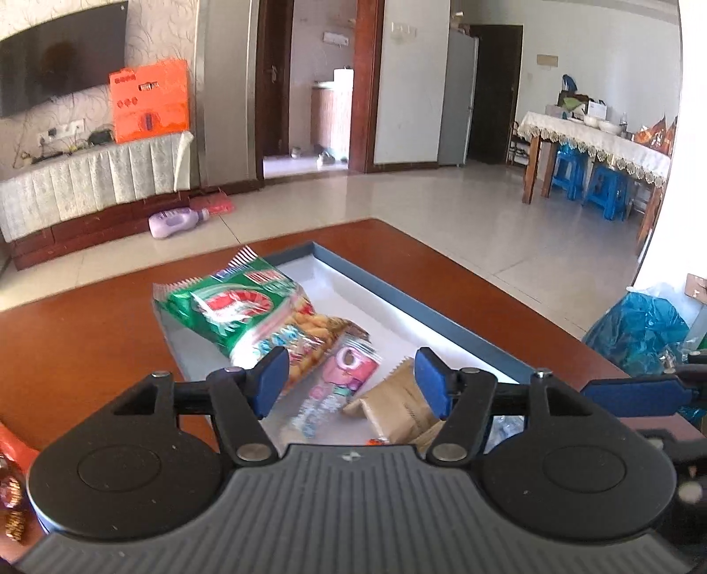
Query: what is distance of point (460, 131) to the camera
A) 5.2ft
B) 41.4ft
C) 10.4ft
D) 20.7ft
Result: C
Query: Is point (226, 424) nearer to the camera than point (498, 359), or the other way round?
A) point (498, 359)
B) point (226, 424)
Result: B
Query: what depth is point (203, 110) at
A) 1.8ft
B) 5.6ft
C) 3.1ft
D) 1.0ft
Result: B
Query: What's the camera depth reading for point (81, 202)?
A) 8.4ft
B) 4.0ft
Result: B
